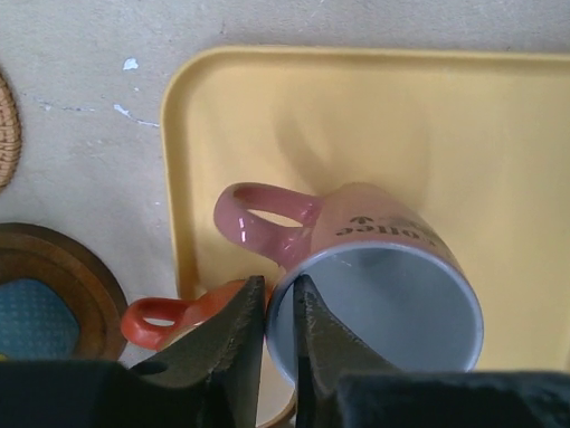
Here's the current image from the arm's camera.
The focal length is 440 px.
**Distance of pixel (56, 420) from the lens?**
About 1.2 in.

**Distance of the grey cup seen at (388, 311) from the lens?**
About 6.7 in.

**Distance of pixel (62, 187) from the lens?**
About 9.0 in.

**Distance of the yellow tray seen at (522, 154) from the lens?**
About 7.7 in.

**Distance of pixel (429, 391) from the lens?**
About 1.3 in.

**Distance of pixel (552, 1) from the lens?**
About 6.9 in.

